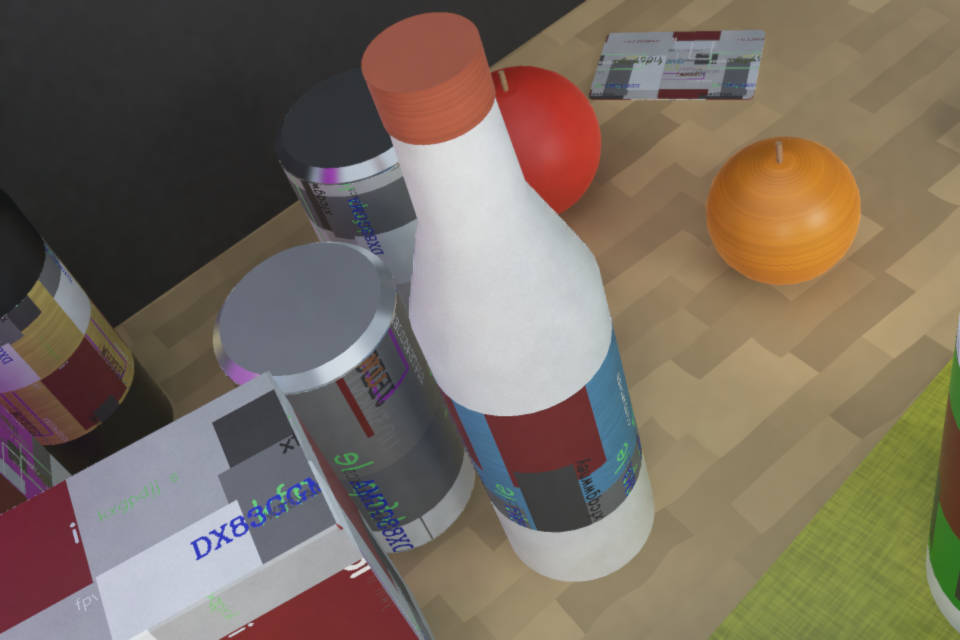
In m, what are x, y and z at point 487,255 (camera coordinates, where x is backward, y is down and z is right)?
(-0.309, -0.018, 0.002)

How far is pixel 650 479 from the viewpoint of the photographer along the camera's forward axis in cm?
45.3

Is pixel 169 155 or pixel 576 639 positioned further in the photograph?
pixel 169 155

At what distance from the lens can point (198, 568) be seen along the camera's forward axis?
0.957 feet

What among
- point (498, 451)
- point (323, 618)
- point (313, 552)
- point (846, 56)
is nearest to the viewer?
point (313, 552)

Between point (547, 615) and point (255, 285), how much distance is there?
164 mm

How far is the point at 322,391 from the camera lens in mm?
370

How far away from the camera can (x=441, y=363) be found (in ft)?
1.106

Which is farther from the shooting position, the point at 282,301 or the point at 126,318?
the point at 126,318

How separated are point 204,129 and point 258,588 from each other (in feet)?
1.023

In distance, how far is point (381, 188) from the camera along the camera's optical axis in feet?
1.415

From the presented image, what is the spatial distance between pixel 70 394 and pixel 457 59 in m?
0.272

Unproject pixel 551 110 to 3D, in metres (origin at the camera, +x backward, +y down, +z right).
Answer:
(-0.508, -0.094, 0.032)

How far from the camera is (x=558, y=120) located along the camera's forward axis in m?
0.508

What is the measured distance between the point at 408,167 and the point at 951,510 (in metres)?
0.196

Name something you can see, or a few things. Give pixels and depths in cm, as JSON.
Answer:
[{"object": "card", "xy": [679, 65], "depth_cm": 60.1}, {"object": "can", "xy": [352, 383], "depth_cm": 37.3}]

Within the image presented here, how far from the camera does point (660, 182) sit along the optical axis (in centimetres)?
55.3

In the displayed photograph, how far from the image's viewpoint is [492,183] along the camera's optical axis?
29.5 cm
